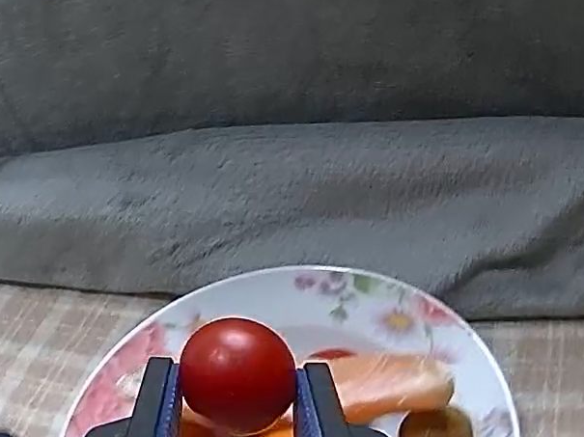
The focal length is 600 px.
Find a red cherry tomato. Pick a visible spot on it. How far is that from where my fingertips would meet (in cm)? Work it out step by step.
Where the fingertips would meet: at (234, 392), depth ≈ 12.9 cm
Red cherry tomato: at (234, 366), depth ≈ 11.1 cm
Ahead = object depth - fingertip depth = 11.1 - 12.9 = -1.8 cm
Right of the fingertips ≈ 0.0 cm
Down from the fingertips ≈ -1.0 cm
Distance = √(ahead² + right² + down²) = √((-1.8)² + 0.0² + (-1.0)²) = 2.1 cm
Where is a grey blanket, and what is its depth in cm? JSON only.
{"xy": [507, 217], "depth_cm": 23.8}
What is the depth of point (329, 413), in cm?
9.9
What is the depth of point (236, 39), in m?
0.27
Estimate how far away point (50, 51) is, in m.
0.30
